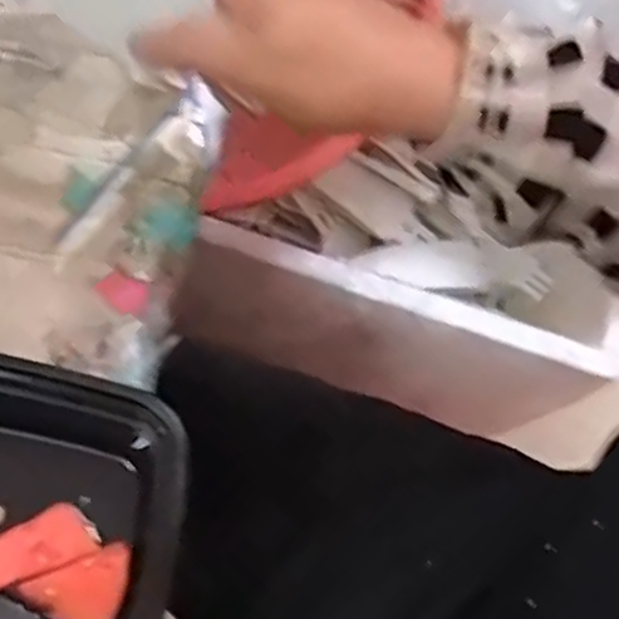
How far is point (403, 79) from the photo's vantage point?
0.984ft

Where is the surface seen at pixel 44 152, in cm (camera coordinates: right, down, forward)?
(-14.4, -8.5, 40.7)

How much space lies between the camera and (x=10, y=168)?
15.80 inches

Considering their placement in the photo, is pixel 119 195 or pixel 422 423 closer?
pixel 119 195

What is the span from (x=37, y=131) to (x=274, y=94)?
0.567 feet

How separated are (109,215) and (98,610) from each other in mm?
193

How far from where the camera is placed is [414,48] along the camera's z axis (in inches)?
11.85

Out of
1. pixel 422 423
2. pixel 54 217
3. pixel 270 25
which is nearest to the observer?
pixel 270 25

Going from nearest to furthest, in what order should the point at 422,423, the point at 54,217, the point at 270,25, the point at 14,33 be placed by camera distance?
the point at 270,25
the point at 54,217
the point at 14,33
the point at 422,423

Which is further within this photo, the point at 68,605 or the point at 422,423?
the point at 422,423

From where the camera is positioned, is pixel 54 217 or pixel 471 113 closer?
pixel 471 113

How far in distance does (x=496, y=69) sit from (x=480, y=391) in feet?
1.705

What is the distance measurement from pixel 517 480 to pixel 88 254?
265mm

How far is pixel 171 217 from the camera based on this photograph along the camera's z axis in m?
0.405

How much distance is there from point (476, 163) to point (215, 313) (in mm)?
462

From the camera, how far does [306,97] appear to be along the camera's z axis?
1.005 ft

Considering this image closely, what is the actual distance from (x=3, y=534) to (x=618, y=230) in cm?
28.2

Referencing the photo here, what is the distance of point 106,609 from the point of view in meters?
0.314

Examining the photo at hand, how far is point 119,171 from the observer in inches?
16.06

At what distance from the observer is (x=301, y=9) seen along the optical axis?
0.978 feet

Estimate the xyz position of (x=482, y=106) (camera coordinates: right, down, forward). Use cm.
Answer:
(6.2, -7.4, 29.7)

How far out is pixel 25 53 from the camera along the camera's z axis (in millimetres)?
433

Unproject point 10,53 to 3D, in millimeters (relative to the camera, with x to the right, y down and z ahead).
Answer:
(-173, -148, 431)
